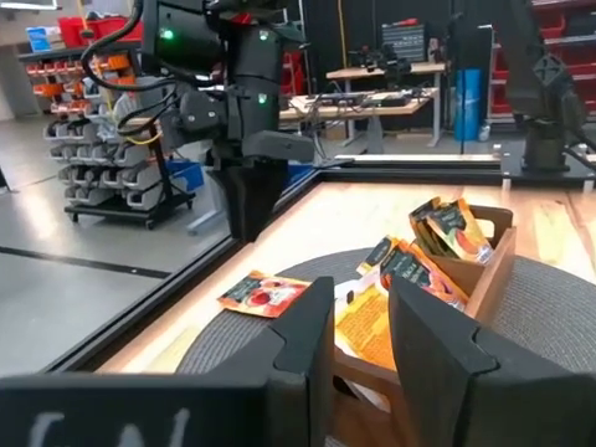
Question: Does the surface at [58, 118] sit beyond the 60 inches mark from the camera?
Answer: yes

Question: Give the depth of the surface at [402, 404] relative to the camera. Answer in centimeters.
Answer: It's about 19 centimeters away.

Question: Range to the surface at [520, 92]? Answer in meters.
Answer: 0.53 meters or so.

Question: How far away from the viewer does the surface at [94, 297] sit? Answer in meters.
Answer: Its depth is about 2.13 meters.

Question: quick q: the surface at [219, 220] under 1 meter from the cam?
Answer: no

